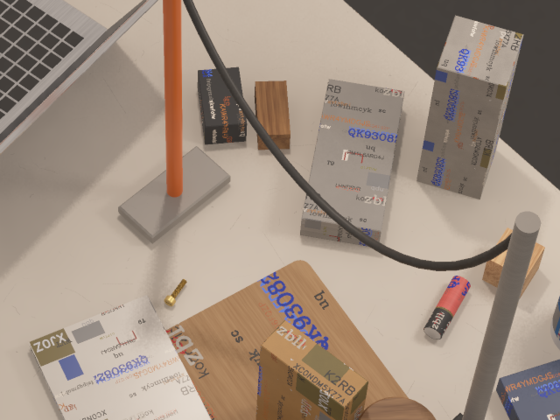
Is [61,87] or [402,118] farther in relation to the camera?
[402,118]

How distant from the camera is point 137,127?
2154 mm

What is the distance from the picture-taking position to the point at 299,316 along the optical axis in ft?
6.673

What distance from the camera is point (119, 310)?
2.018 m

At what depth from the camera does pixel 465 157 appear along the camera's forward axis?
2064mm

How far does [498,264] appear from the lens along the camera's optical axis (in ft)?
6.655

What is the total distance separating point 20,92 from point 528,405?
0.655 meters

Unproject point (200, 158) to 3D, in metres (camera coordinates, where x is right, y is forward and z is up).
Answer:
(-0.085, 2.114, 0.055)

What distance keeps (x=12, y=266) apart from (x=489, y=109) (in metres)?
0.522

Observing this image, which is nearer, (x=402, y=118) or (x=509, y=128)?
(x=402, y=118)

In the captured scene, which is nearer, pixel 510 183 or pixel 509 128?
pixel 510 183

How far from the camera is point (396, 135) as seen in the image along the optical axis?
211.9cm

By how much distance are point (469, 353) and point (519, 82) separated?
4.016 feet

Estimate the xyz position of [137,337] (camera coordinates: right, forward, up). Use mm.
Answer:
(-145, 2002, -130)

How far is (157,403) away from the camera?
196.3 cm

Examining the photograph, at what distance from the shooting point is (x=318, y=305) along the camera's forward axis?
80.37 inches

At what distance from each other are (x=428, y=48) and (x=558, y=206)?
111.9 cm
